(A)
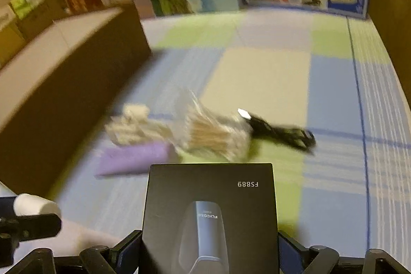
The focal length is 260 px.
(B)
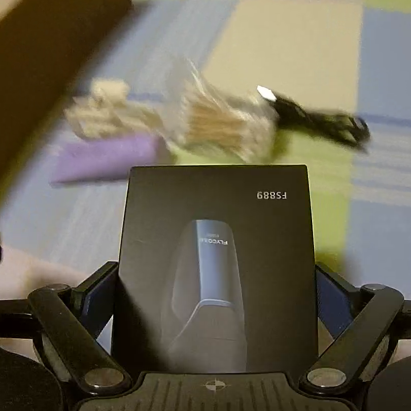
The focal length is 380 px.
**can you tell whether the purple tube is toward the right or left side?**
Left.

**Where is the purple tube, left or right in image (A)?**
Left.

